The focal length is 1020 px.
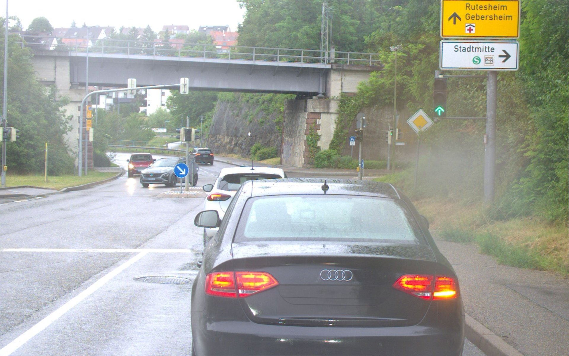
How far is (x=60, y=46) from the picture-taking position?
75.0 meters

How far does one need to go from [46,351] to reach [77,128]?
69529mm

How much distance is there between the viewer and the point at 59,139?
65595 millimetres

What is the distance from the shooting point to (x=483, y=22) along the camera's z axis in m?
20.5

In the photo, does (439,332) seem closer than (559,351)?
Yes

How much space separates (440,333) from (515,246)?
37.7 feet

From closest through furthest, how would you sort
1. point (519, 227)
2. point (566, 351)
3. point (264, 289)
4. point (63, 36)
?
1. point (264, 289)
2. point (566, 351)
3. point (519, 227)
4. point (63, 36)

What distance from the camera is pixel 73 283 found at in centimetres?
1233

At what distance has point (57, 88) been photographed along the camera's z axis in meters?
66.8

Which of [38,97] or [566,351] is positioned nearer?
[566,351]

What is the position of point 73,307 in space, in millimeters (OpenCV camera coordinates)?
(-2155, 1362, 10465)

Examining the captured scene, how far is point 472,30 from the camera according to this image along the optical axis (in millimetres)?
20558

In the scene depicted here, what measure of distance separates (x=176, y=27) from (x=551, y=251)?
26900mm

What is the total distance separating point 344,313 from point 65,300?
5.92 meters

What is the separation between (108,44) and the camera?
75.9 metres

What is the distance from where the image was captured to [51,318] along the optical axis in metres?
9.69

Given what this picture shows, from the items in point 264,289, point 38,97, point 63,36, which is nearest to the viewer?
point 264,289

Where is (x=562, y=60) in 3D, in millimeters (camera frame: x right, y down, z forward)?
(6408, -2593, 23217)

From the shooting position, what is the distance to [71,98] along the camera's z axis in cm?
6595

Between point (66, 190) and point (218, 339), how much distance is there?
1627 inches

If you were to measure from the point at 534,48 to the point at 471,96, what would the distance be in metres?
3.87

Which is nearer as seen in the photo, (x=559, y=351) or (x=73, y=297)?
(x=559, y=351)

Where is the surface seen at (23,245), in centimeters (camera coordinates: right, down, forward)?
(-464, 125, 1817)
